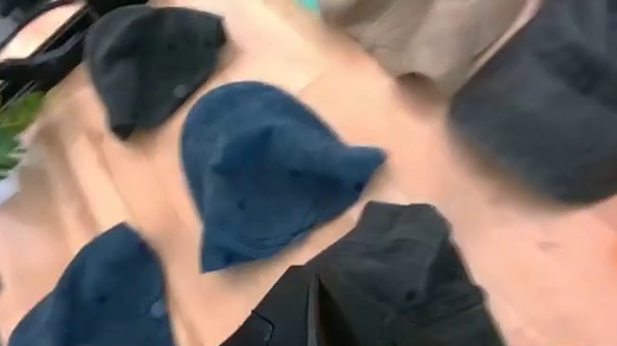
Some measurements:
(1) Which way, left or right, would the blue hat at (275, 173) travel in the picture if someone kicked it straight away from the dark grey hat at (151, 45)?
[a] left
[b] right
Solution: b
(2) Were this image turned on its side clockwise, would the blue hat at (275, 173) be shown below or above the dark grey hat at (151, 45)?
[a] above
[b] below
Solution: b
